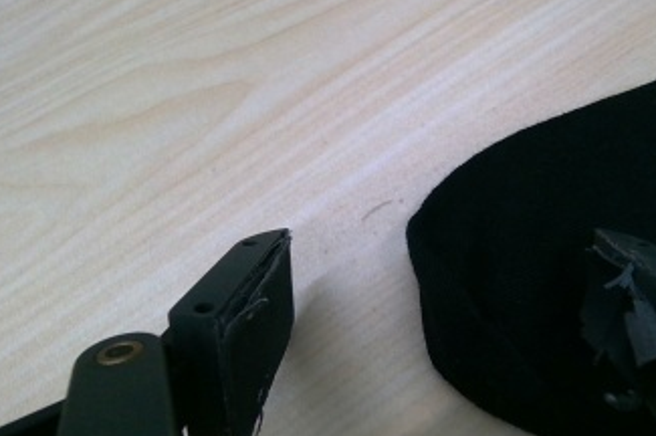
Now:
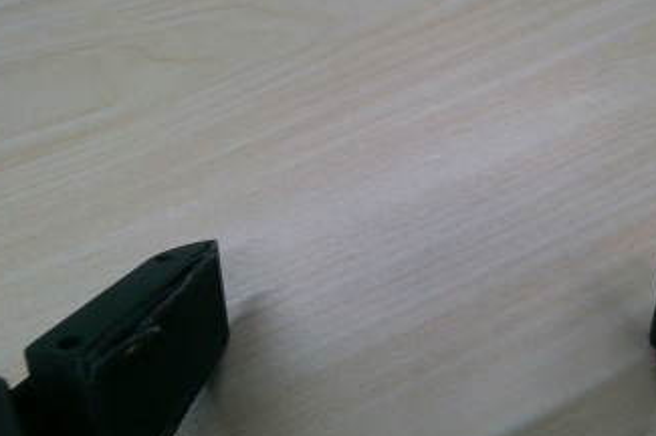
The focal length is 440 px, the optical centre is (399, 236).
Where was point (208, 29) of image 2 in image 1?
out of view
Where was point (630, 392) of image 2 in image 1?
out of view
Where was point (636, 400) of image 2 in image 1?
out of view
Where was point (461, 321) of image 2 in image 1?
out of view
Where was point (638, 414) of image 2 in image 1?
out of view
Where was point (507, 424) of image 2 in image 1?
out of view
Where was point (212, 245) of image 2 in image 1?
on the gripper
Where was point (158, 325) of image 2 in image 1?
on the gripper
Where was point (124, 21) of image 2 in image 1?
out of view
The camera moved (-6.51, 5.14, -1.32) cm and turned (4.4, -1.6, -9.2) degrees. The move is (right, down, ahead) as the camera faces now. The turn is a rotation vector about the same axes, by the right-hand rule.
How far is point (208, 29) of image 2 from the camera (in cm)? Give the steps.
In image 1: out of view, so can't triangulate
Depth by eye ≈ 14.1 cm
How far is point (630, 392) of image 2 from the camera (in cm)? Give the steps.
In image 1: out of view, so can't triangulate
Depth by eye ≈ 9.2 cm
